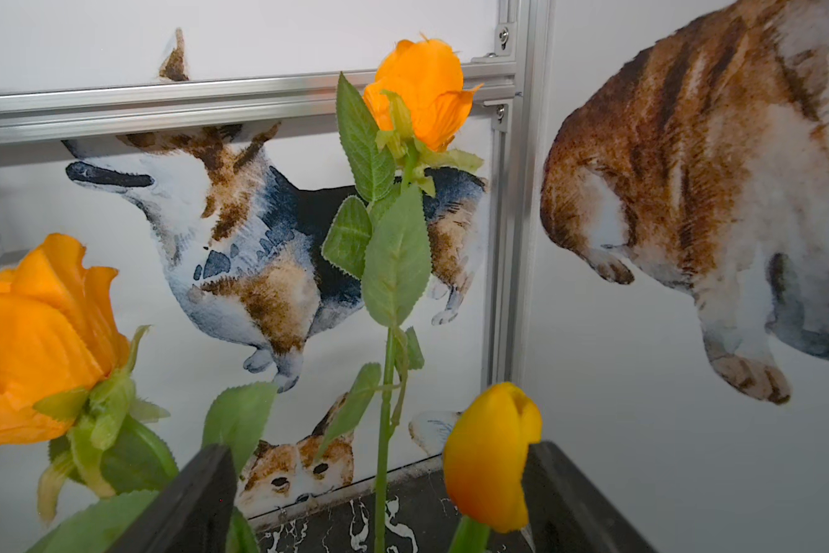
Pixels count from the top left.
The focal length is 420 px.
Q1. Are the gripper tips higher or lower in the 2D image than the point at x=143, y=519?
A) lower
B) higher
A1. B)

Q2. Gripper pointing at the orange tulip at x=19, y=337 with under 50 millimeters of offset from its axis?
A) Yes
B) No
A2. B)

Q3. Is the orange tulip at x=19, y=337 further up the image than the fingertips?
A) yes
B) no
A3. A)

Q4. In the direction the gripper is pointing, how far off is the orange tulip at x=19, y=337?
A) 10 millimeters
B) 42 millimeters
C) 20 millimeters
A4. B)

